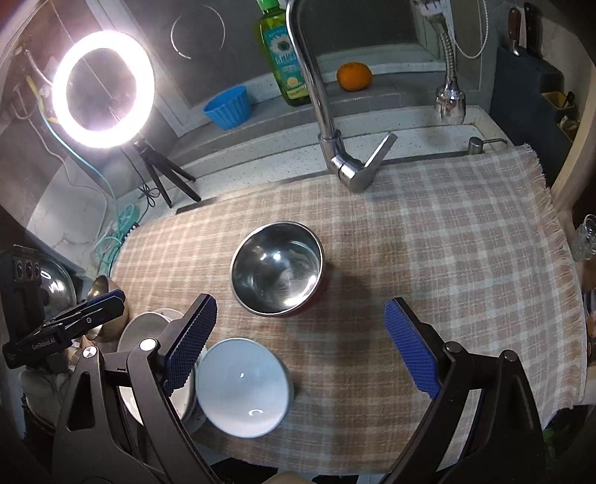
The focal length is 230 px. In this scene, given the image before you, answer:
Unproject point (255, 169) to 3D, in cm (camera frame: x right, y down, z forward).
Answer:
(-9.8, -14.7, 49.3)

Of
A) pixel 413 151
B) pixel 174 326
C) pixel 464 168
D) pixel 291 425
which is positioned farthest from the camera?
pixel 413 151

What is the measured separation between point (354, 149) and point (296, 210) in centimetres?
19.3

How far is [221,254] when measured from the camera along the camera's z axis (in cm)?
35.2

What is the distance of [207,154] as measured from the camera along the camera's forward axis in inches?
20.09

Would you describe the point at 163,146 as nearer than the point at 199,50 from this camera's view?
No

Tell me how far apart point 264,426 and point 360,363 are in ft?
0.398

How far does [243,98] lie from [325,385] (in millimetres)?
530

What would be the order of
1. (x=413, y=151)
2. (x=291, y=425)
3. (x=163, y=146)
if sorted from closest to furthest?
(x=291, y=425) < (x=413, y=151) < (x=163, y=146)

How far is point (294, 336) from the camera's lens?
253 mm

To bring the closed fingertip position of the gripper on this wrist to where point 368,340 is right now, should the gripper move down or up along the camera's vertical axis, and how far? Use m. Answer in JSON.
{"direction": "down", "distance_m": 0.078}

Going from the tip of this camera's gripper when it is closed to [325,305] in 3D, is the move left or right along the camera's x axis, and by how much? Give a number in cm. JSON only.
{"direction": "right", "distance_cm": 2.9}

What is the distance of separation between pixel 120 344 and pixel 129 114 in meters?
0.411

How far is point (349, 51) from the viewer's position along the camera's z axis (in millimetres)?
417

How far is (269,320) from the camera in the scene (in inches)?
10.76

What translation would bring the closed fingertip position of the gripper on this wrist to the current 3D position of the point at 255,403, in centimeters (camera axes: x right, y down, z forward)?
(-4.4, 12.8, 4.9)

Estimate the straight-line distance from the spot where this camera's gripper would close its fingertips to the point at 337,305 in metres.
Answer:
0.142

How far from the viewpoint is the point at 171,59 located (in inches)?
15.00

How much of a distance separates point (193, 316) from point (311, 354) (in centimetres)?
18.8

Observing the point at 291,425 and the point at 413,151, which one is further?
the point at 413,151

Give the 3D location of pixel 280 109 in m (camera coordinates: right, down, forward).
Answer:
(-0.040, -0.273, 0.445)

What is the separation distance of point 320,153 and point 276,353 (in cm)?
37.9

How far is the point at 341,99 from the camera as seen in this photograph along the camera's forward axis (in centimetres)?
39.6

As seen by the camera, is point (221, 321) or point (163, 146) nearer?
point (221, 321)

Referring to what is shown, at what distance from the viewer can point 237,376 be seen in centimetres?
20.3

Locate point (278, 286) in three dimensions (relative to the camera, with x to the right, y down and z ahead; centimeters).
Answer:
(-2.6, 6.3, 27.5)

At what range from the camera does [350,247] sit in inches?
11.36
